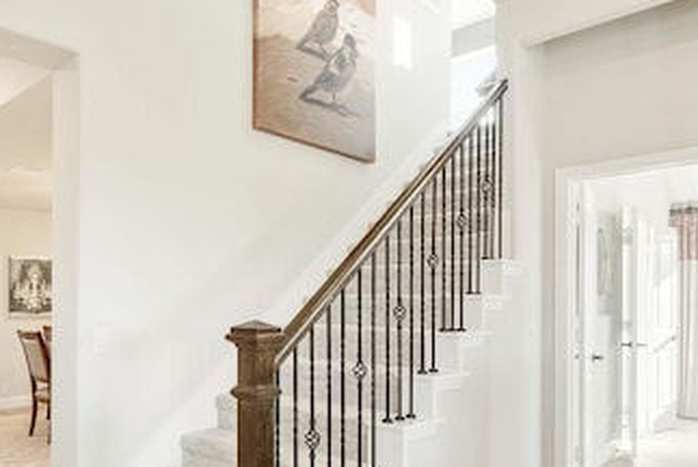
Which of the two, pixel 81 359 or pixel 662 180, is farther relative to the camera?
pixel 662 180

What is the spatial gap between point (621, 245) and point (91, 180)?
435 cm

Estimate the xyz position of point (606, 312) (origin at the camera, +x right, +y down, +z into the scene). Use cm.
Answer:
(199, 67, 533)

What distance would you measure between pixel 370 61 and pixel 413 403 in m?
3.13

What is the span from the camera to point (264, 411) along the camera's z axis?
201cm

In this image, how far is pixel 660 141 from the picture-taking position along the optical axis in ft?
13.3

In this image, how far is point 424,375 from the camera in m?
2.96

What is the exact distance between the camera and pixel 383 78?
5.39 meters

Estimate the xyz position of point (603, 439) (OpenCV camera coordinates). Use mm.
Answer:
(1997, 1692, 5241)

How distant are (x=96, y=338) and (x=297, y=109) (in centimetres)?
222

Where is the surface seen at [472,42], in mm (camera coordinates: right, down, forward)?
(1534, -2509, 9010)

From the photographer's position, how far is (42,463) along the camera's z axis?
4.38m

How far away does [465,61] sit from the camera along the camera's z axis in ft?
30.0

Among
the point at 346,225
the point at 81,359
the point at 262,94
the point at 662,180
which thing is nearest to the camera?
the point at 81,359

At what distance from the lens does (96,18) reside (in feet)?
9.83

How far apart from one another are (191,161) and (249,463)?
2.00m

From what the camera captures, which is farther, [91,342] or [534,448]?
[534,448]

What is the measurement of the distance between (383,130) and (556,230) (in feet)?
5.64

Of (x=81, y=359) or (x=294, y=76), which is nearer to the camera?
(x=81, y=359)

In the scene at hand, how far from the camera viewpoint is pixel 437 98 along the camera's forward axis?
6204 millimetres

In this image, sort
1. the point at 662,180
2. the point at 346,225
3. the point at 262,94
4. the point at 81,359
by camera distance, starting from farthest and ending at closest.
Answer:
the point at 662,180
the point at 346,225
the point at 262,94
the point at 81,359

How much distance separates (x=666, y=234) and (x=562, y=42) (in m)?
3.83

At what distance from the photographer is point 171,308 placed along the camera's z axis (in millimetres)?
3243
